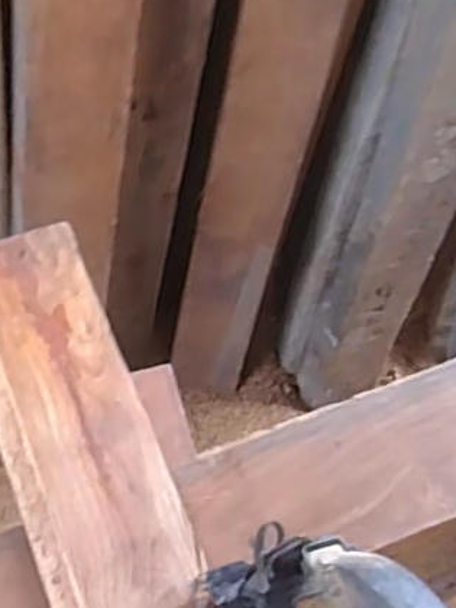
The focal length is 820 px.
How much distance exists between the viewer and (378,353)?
125.0 cm

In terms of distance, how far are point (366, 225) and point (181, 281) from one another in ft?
0.897

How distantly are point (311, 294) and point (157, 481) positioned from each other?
62.4 cm

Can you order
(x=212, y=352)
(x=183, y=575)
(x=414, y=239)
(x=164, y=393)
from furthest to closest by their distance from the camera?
(x=212, y=352) > (x=414, y=239) > (x=164, y=393) > (x=183, y=575)

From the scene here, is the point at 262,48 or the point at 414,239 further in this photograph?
the point at 414,239

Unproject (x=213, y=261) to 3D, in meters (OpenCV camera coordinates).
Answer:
(-0.021, -0.058, 1.123)

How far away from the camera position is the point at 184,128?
100.9 centimetres

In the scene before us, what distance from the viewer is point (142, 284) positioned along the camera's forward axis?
1151 millimetres

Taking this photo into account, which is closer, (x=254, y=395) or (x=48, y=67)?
(x=48, y=67)

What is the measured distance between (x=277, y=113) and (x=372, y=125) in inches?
4.66

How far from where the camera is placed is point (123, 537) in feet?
2.000

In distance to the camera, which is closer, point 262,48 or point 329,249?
point 262,48

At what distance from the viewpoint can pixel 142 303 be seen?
3.869 feet

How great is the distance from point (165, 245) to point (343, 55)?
338 mm

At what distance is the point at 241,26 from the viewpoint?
0.893 metres

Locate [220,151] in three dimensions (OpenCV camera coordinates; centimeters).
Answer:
(-1.0, -18.5, 100.2)

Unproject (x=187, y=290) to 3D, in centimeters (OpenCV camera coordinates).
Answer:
(-5.8, -1.9, 116.2)

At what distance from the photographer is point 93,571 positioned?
23.39 inches

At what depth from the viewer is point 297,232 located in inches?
47.16

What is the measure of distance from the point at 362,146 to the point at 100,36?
377 millimetres

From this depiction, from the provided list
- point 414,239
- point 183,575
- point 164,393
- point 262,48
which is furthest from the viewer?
point 414,239

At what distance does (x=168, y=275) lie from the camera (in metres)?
1.177

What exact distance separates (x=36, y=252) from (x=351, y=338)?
0.590 metres
